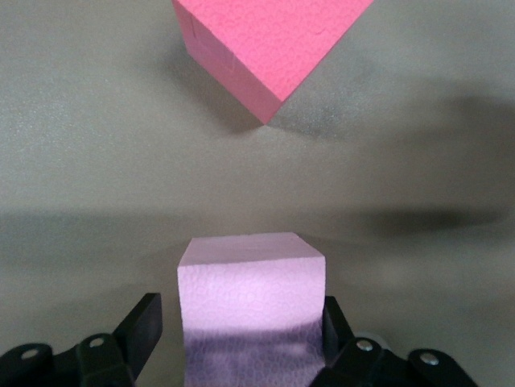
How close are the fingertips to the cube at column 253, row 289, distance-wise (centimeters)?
~4.7 cm
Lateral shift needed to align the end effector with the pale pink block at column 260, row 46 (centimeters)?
1.1 cm to the right
